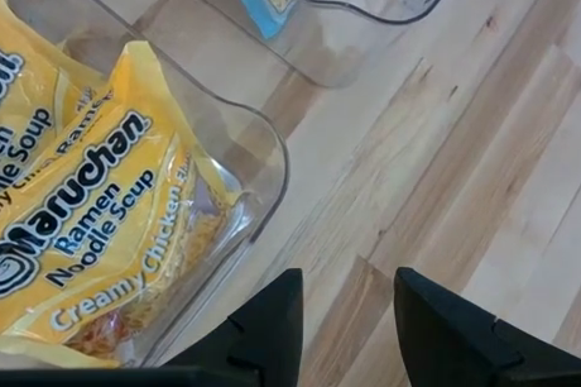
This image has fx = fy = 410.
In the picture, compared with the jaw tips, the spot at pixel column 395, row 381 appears lower.
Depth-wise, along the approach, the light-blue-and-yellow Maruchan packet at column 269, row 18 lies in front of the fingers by 22.1 centimeters.
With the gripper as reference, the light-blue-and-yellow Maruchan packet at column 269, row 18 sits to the left.
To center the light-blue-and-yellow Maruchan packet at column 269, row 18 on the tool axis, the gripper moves 4.0 centimeters to the left and 8.9 centimeters up.
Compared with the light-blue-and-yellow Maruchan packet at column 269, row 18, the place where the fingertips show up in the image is lower.
